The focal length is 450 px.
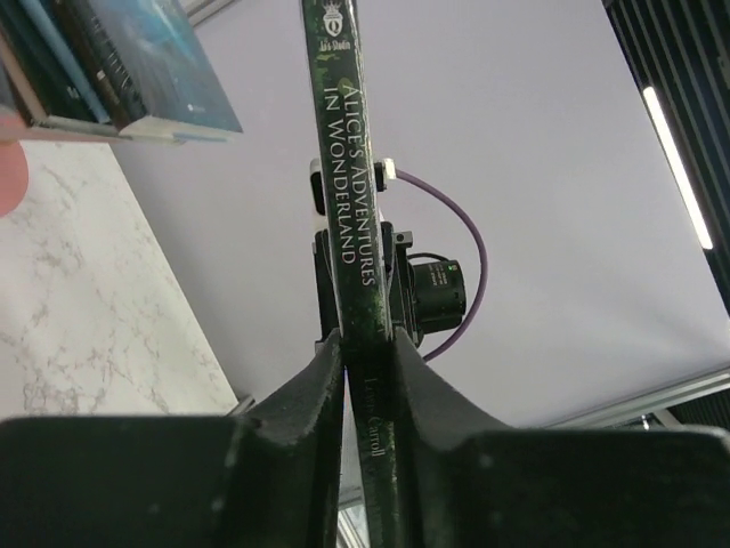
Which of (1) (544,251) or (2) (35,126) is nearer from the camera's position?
(2) (35,126)

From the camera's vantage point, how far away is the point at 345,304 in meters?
0.122

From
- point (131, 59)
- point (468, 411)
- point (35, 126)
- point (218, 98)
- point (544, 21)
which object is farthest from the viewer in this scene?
point (544, 21)

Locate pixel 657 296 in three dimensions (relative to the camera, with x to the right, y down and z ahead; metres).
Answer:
(0.519, 0.037, 0.805)

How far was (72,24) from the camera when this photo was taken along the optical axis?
0.267 metres

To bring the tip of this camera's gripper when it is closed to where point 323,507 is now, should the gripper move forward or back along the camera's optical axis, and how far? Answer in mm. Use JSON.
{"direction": "back", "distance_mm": 79}

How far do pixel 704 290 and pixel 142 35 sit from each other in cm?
91.7

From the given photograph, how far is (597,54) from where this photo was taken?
753 mm

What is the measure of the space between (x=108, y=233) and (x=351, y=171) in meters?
0.822

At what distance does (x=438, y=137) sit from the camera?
0.815 meters

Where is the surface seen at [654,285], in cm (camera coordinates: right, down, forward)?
(51.1, 1.9, 80.3)

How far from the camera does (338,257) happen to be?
11.9cm

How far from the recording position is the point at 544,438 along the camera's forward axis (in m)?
0.034

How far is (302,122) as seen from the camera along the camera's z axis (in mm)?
853

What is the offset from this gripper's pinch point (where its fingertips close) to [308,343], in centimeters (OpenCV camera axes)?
(-13.1, 12.2, 79.0)

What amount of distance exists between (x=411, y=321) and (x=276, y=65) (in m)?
0.688

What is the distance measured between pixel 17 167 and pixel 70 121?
0.237 meters

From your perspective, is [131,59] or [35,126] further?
[131,59]

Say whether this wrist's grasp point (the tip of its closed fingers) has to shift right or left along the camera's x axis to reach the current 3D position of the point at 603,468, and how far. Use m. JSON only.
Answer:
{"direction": "right", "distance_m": 0.018}

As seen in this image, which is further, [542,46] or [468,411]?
[542,46]

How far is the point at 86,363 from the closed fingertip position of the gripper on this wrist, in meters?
0.656

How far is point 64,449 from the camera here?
1.32 inches

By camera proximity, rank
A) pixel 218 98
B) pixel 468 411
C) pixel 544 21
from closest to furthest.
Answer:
pixel 468 411 → pixel 218 98 → pixel 544 21

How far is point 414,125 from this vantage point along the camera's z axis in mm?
819

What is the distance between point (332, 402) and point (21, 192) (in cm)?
49.0

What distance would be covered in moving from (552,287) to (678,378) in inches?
11.47

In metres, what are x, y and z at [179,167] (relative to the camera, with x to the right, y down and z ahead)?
(-0.391, -0.221, 0.906)
